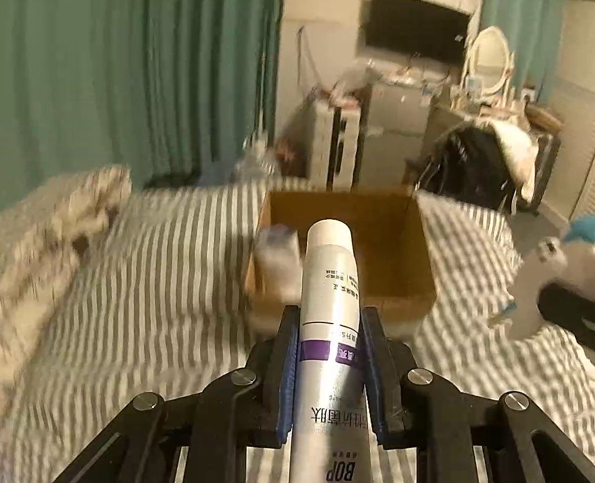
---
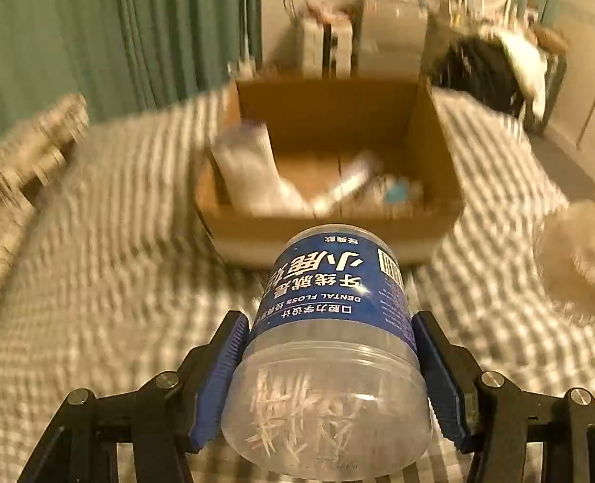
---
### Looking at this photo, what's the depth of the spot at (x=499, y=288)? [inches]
9.8

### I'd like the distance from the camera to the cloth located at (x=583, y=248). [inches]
3.8

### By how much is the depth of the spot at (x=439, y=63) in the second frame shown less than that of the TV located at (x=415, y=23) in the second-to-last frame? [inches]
24.0

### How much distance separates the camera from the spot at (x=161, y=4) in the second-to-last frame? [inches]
61.9

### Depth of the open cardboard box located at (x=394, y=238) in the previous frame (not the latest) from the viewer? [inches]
19.9

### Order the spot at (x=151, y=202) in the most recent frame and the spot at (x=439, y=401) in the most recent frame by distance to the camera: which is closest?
spot at (x=439, y=401) in the most recent frame

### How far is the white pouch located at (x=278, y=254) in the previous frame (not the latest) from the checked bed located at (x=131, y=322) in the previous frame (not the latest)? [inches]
9.7

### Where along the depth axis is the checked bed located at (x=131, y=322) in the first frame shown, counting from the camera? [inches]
16.4

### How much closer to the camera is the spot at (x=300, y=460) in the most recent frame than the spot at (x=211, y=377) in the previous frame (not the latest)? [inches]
9.5

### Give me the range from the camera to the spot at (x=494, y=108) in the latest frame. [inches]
38.9

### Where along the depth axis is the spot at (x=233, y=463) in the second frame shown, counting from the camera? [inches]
6.1

